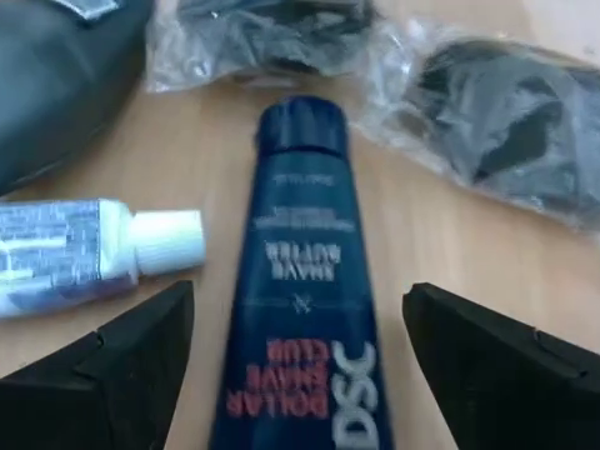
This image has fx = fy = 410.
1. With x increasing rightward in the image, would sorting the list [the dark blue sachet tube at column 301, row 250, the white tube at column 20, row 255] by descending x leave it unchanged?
yes
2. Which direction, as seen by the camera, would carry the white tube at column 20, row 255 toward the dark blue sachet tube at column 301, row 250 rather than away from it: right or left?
right
